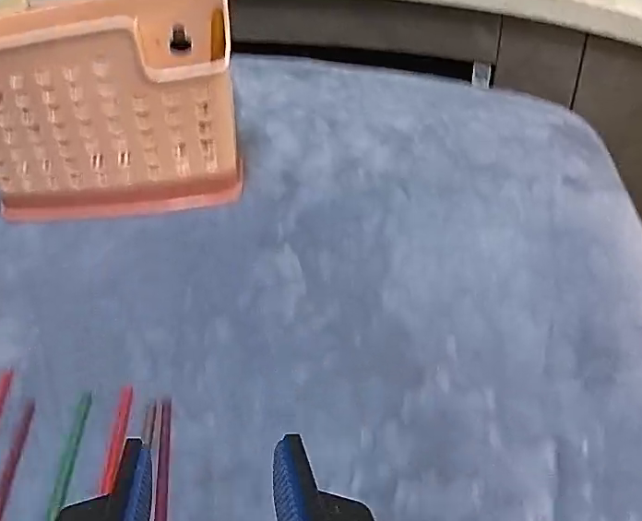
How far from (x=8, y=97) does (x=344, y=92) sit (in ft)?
1.006

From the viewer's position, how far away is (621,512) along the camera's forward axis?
0.823 ft

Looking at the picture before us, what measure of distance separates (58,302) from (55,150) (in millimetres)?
105

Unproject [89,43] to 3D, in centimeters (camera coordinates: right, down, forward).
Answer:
(-13.0, -13.1, 30.0)

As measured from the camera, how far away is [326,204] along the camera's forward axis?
40.6cm

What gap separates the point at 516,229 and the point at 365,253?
11.6 centimetres

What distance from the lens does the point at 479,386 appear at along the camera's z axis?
30.3 cm

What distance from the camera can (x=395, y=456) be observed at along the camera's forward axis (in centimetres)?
27.2

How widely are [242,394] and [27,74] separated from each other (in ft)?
0.765

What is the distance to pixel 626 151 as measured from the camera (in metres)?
0.774

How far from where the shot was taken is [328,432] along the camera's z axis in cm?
28.0

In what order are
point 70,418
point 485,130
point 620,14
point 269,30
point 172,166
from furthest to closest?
point 269,30 > point 620,14 > point 485,130 > point 172,166 > point 70,418

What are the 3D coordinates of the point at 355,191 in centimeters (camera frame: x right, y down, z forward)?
(2.6, -5.0, 41.8)

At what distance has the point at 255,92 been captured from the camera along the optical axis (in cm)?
52.5

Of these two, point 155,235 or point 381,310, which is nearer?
point 381,310

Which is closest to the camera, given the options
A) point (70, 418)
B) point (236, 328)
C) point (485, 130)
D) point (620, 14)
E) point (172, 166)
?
point (70, 418)

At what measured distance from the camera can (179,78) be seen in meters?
0.328

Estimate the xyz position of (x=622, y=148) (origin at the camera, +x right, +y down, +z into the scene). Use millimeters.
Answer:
(463, -176, 773)

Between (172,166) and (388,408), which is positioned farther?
(172,166)

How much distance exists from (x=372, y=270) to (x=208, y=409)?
137 mm

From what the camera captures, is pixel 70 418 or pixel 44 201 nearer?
pixel 70 418

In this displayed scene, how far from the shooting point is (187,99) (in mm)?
342

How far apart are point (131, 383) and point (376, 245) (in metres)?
0.179
